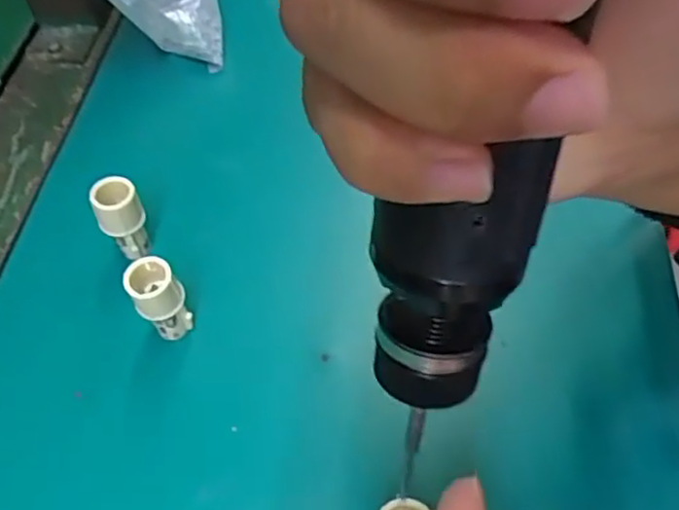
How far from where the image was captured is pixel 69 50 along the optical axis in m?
0.423

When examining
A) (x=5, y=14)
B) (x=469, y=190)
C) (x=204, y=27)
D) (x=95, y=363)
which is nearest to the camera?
(x=469, y=190)

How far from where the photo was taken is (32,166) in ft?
1.213

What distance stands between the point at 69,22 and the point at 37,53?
0.089ft

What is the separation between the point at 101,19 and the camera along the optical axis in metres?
0.428

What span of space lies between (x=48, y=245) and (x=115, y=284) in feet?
0.142

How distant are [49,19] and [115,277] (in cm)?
20.4

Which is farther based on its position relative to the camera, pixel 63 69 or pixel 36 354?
pixel 63 69

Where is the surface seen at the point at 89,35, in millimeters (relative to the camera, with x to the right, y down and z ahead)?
(-152, -133, 428)

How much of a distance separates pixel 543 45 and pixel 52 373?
0.859ft

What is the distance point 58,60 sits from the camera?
1.379 ft

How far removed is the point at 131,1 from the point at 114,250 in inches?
5.51

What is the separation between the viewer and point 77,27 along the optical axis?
1.414ft

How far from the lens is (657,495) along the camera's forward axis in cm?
25.6

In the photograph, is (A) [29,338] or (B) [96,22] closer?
(A) [29,338]

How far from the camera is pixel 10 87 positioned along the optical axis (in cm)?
41.1

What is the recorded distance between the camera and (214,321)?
12.19 inches

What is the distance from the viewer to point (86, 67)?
41.4 cm

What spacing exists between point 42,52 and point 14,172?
0.321 feet

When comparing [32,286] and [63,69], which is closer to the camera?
[32,286]

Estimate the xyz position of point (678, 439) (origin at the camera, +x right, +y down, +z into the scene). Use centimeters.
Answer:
(12.6, 6.8, 26.1)

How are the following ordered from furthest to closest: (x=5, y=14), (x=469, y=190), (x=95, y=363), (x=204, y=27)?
(x=5, y=14), (x=204, y=27), (x=95, y=363), (x=469, y=190)

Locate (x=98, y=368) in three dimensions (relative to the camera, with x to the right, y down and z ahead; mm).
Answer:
(-102, 48, 299)
